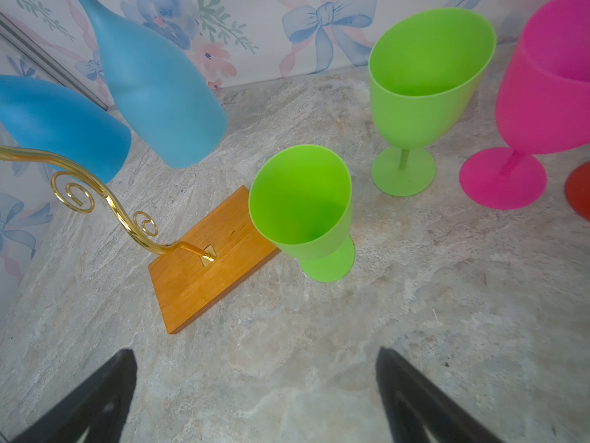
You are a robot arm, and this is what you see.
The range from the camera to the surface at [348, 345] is twelve inches.
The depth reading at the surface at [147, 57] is seven inches.
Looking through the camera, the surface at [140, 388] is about thirteen inches away.
